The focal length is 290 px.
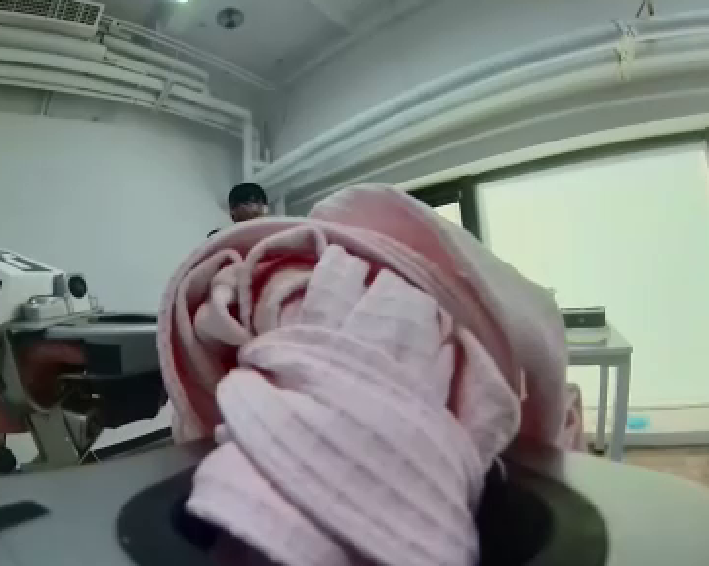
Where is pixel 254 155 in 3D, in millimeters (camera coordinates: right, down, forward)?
(-895, -1154, 2459)

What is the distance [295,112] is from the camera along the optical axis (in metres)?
2.369

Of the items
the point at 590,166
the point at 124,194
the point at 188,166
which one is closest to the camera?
the point at 590,166

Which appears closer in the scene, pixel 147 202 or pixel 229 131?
pixel 147 202

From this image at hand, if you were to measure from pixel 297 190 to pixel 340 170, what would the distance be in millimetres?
497

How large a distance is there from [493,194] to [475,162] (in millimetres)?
354

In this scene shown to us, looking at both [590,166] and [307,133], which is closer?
[590,166]

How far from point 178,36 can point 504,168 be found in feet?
9.194

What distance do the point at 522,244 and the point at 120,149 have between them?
10.278ft

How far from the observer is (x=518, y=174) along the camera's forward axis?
1.788m

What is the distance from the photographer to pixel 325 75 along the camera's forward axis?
7.091ft

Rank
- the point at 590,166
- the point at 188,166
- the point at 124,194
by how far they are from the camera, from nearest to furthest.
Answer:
1. the point at 590,166
2. the point at 124,194
3. the point at 188,166

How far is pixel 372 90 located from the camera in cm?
187.8

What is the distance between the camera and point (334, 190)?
2.390 meters

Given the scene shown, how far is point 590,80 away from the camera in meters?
1.141

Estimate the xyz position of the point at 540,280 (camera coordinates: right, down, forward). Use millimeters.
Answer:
(1245, -19, 1800)

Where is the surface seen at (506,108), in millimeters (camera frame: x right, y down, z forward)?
(917, -1050, 1513)

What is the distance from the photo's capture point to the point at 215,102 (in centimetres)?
212.4

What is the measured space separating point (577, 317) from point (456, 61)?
63.77 inches

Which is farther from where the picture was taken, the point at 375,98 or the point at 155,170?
the point at 155,170

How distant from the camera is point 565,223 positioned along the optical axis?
5.487 feet

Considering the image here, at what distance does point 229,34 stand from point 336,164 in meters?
1.581

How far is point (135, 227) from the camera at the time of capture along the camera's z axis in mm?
1989
